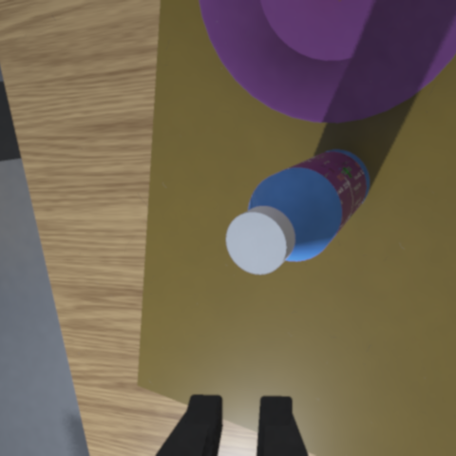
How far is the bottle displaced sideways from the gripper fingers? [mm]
18 millimetres right
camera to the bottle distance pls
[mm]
~228 millimetres
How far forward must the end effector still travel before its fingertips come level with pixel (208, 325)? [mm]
~291 millimetres
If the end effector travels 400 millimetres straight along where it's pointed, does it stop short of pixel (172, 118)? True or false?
false
